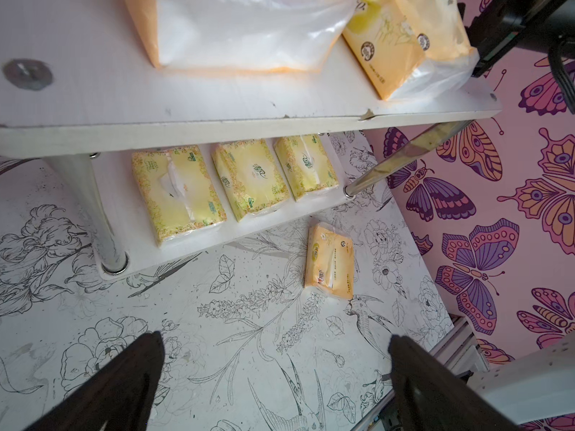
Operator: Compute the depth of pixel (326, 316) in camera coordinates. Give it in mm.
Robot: Estimated at 492 mm.
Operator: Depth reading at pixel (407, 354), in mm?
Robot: Looks like 89 mm.
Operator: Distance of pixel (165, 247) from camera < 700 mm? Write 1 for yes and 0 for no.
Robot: 1
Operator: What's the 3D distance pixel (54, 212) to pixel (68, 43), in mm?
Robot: Roughly 365 mm in a straight line.
